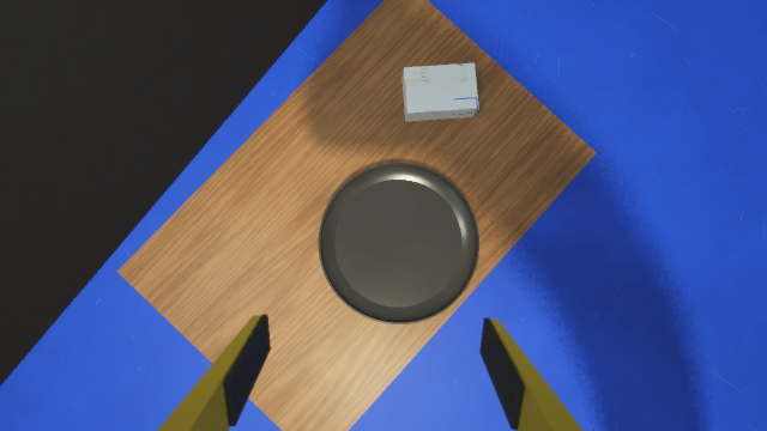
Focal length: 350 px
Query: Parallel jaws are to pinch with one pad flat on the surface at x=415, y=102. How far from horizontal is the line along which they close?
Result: Roughly 90 deg.
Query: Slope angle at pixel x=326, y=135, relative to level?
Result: Roughly 0 deg.
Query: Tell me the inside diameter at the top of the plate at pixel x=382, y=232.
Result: Roughly 150 millimeters.
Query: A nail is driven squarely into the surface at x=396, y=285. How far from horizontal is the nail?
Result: Roughly 90 deg.
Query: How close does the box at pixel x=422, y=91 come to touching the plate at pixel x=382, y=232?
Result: Roughly 45 millimeters.
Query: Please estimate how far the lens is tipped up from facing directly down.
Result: Roughly 4 deg.
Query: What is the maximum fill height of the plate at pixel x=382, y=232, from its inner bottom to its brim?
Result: Roughly 9 millimeters.
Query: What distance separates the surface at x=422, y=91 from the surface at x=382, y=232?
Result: Roughly 139 millimeters.
